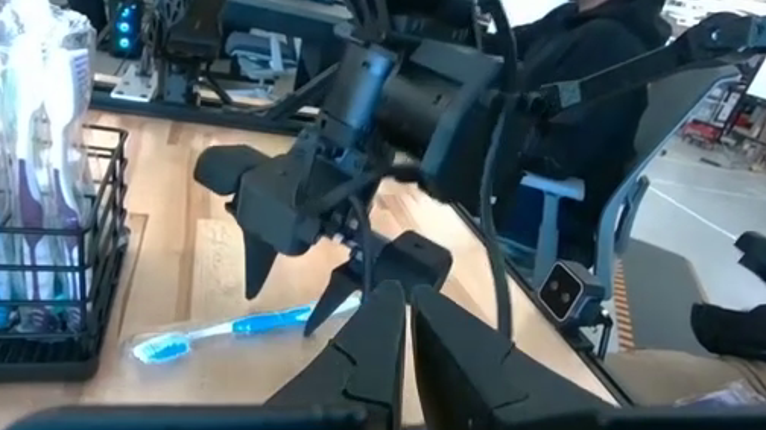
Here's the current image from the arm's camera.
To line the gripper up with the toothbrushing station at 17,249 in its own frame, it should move 186 mm left and 45 mm down.
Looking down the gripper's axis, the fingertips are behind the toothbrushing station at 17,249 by 130 mm.
